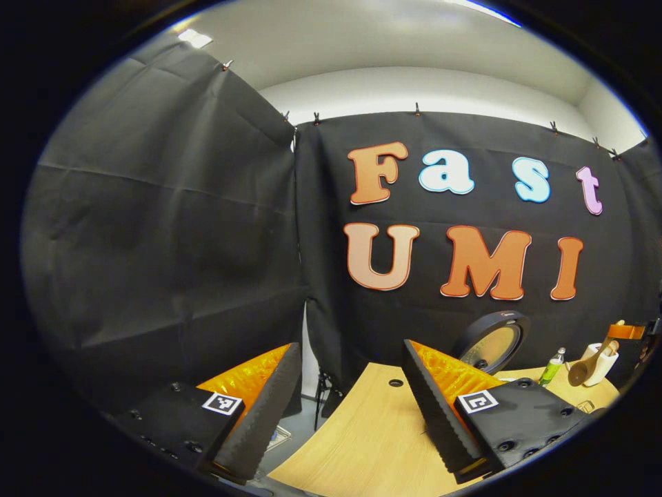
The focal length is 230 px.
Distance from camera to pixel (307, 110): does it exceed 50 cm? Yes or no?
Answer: yes
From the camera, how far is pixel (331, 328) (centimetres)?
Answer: about 108.6 cm
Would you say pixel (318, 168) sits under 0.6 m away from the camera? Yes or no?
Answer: no
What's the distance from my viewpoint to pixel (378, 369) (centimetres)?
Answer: about 81.5 cm
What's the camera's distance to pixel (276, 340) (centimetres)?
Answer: about 83.9 cm
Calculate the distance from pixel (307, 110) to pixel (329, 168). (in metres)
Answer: about 0.507 m
